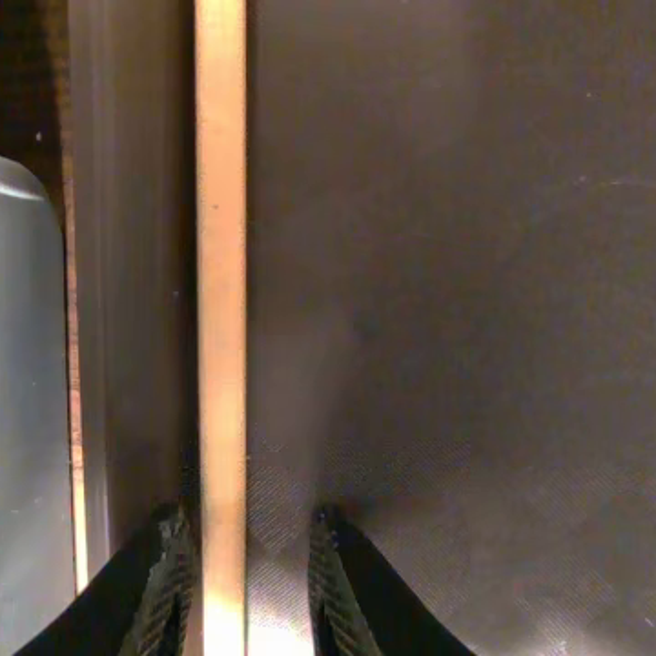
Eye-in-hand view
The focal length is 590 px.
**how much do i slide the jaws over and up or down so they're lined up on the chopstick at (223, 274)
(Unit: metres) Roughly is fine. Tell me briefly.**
Translate 0.00 metres to the left and 0.04 metres up.

